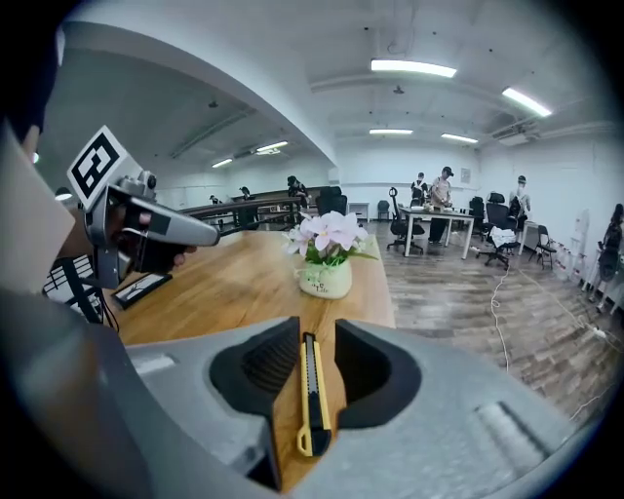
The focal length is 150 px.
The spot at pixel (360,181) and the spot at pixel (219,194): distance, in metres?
Looks like 6.501m.
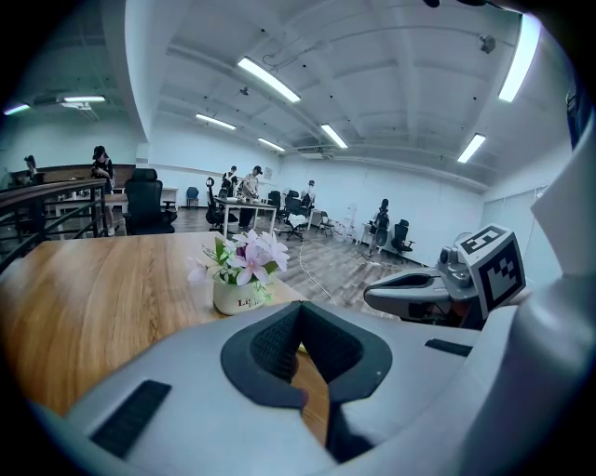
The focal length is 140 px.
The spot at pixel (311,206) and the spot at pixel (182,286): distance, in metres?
Looks like 4.421m.
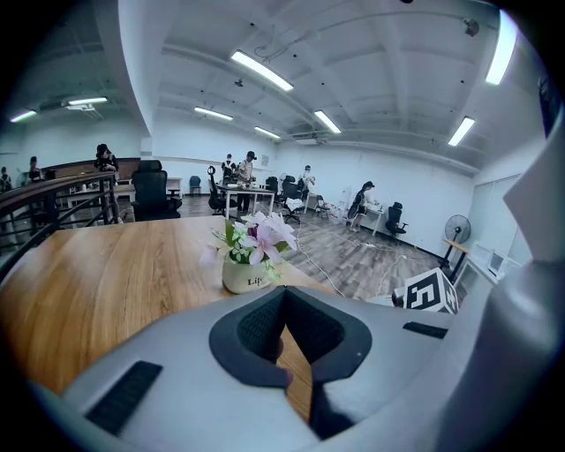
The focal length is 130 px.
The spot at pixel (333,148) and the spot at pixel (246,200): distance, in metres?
Looks like 3.968m.
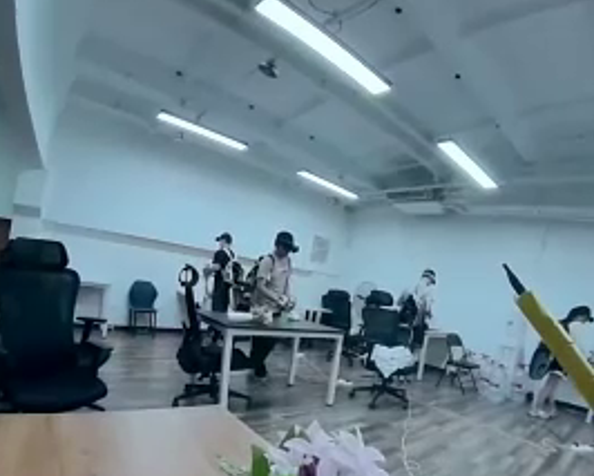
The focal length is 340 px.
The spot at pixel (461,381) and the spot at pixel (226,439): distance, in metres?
Looks like 4.820m.
